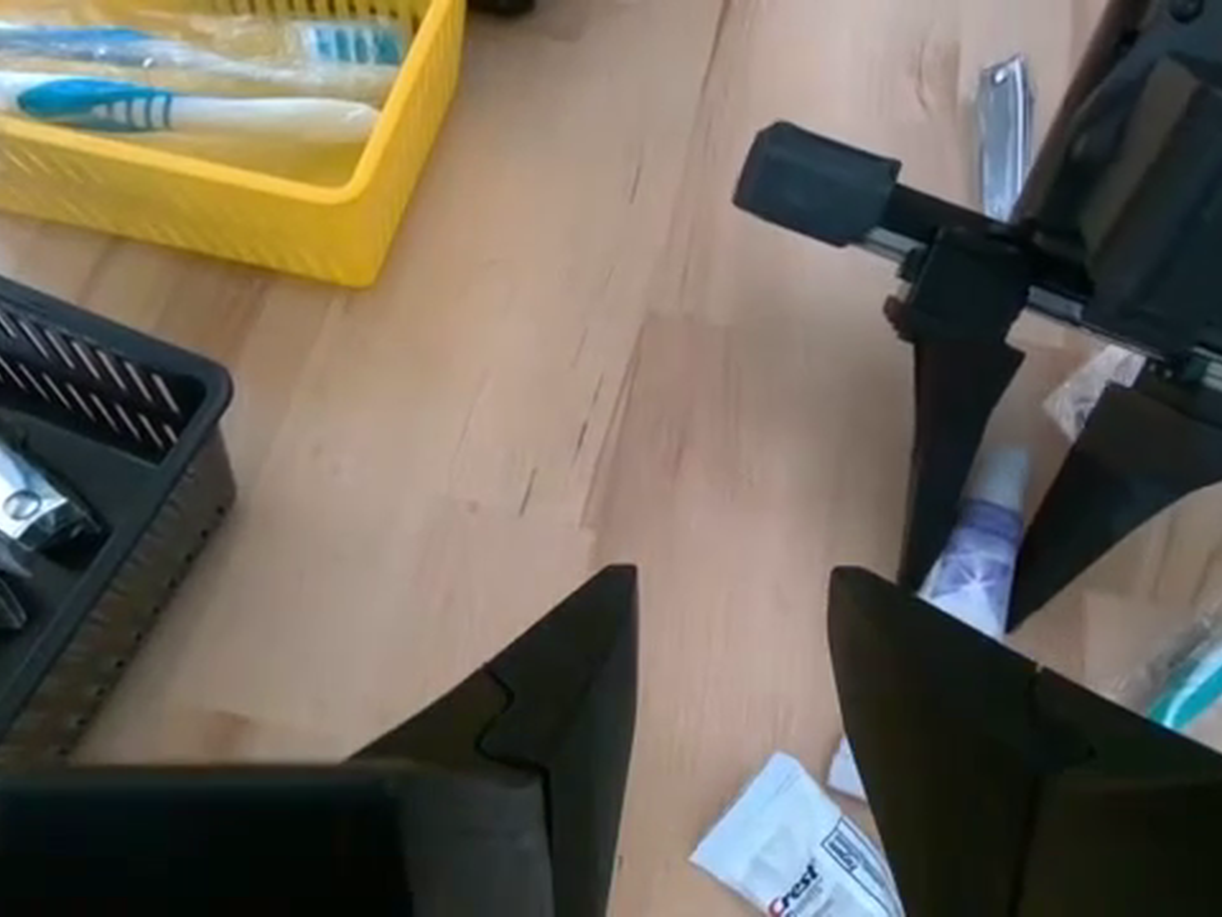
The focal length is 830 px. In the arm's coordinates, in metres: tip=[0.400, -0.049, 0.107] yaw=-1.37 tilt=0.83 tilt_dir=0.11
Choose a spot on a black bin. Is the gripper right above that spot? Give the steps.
Black bin: at (105, 398)
Where the gripper would land: (662, 739)
Offset right in the picture ~ -0.138 m
Offset up in the picture ~ 0.071 m
Picture right, in the arm's axes = (cos(yaw), sin(yaw)) = (cos(-1.37), sin(-1.37)) = (0.199, -0.980)
Picture up, in the arm's axes = (-sin(yaw), cos(yaw)) = (0.980, 0.199)
Move = offset right * picture right + offset up * picture up = -0.138 * (0.199, -0.980) + 0.071 * (0.980, 0.199) = (0.042, 0.149) m
Target = tip + move = (0.400, -0.049) + (0.042, 0.149) = (0.442, 0.100) m
Distance to move = sqrt(0.042**2 + 0.149**2) = 0.155 m
Lined up (within 0.02 m)? 0.155 >= 0.02, so no
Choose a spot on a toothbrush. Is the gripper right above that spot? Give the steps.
Toothbrush: at (110, 105)
Where the gripper would land: (662, 739)
Offset right in the picture ~ -0.145 m
Offset up in the picture ~ 0.141 m
Picture right, in the arm's axes = (cos(yaw), sin(yaw)) = (cos(-1.37), sin(-1.37)) = (0.199, -0.980)
Picture up, in the arm's axes = (-sin(yaw), cos(yaw)) = (0.980, 0.199)
Move = offset right * picture right + offset up * picture up = -0.145 * (0.199, -0.980) + 0.141 * (0.980, 0.199) = (0.109, 0.170) m
Target = tip + move = (0.400, -0.049) + (0.109, 0.170) = (0.509, 0.121) m
Distance to move = sqrt(0.109**2 + 0.170**2) = 0.202 m
Lined up (within 0.02 m)? 0.202 >= 0.02, so no
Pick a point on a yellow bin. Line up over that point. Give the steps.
Yellow bin: at (54, 174)
Where the gripper would land: (662, 739)
Offset right in the picture ~ -0.160 m
Offset up in the picture ~ 0.127 m
Picture right, in the arm's axes = (cos(yaw), sin(yaw)) = (cos(-1.37), sin(-1.37)) = (0.199, -0.980)
Picture up, in the arm's axes = (-sin(yaw), cos(yaw)) = (0.980, 0.199)
Move = offset right * picture right + offset up * picture up = -0.160 * (0.199, -0.980) + 0.127 * (0.980, 0.199) = (0.093, 0.182) m
Target = tip + move = (0.400, -0.049) + (0.093, 0.182) = (0.493, 0.133) m
Distance to move = sqrt(0.093**2 + 0.182**2) = 0.204 m
Lined up before the move (within 0.02 m)? 0.204 >= 0.02, so no
